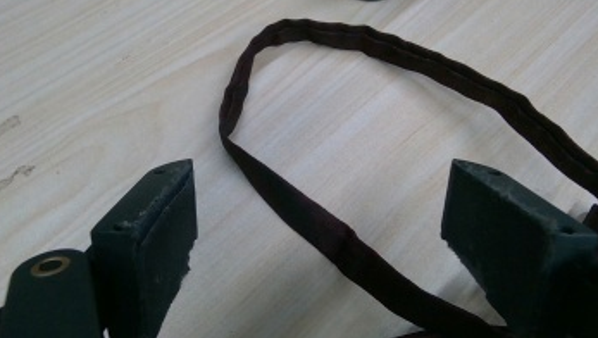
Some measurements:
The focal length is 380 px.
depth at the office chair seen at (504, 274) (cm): Not found.
point (226, 28) distance from viewpoint (cm): 19
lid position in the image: Not found.
d(the strap seen at (328, 238), point (416, 75)) (cm): 9
point (504, 149) → point (417, 309) length (cm): 8
